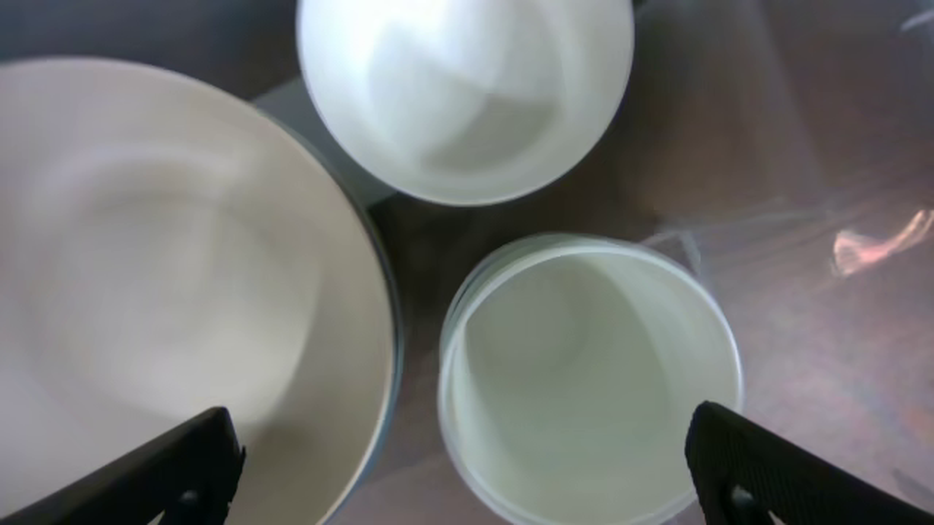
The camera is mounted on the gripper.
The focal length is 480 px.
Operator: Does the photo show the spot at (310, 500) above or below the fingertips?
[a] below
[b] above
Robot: a
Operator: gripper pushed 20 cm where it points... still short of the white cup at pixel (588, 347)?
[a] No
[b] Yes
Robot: a
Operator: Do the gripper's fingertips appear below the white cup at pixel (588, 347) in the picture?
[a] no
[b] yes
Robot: b
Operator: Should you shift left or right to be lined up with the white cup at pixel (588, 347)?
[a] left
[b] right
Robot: b
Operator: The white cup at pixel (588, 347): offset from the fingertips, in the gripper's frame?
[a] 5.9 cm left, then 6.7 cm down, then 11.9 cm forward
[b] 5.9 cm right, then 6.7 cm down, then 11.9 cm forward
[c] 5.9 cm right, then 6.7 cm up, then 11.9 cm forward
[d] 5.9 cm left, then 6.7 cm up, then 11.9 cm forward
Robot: b
